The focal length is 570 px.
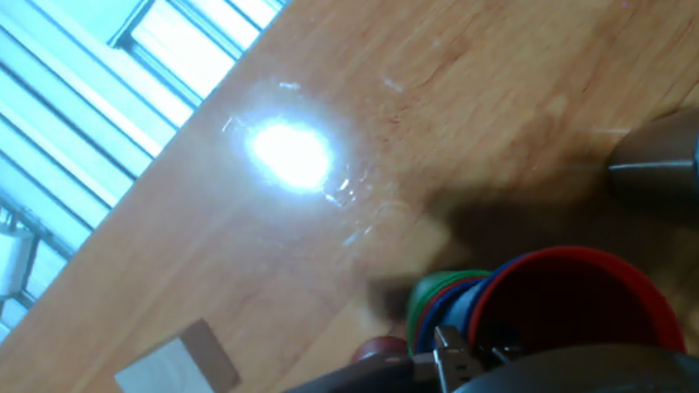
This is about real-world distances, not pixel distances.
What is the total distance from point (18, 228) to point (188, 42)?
0.552 feet

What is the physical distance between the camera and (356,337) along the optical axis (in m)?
0.382

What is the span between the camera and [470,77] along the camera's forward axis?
382mm

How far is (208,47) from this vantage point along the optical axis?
1.276 ft

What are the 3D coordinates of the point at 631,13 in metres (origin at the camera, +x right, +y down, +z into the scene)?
(0.188, -0.122, 0.380)

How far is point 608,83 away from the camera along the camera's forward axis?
38.0cm

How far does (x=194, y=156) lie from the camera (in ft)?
1.270

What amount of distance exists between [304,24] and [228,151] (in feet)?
0.323

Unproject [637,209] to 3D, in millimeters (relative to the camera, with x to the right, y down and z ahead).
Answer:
(187, 9, 368)

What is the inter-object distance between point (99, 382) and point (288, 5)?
0.280 metres

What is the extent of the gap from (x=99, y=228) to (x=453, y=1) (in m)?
0.280

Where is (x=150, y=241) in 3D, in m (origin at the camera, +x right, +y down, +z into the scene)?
(-0.133, 0.030, 0.387)

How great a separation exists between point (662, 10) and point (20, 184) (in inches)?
17.48

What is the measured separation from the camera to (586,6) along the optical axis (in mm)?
381

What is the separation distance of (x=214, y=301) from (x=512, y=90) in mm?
244

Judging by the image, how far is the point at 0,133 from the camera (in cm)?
39.2

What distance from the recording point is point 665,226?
378mm

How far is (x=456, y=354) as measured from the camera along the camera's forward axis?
142mm
